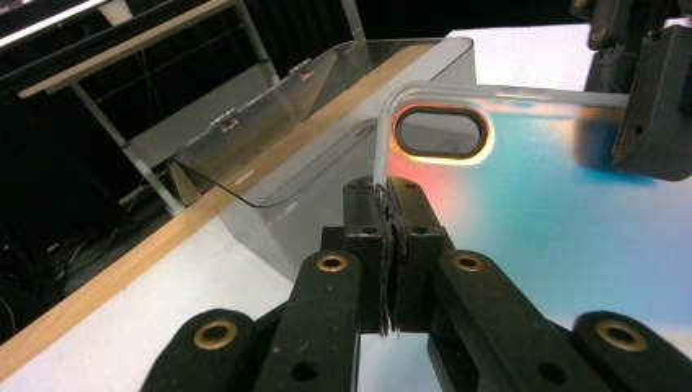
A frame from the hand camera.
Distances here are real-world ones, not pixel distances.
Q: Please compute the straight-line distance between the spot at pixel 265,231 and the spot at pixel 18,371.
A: 283 mm
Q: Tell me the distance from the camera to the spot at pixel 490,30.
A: 559 mm
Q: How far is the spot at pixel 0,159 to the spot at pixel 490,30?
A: 1694 mm
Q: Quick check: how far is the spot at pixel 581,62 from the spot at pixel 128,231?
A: 1925 mm
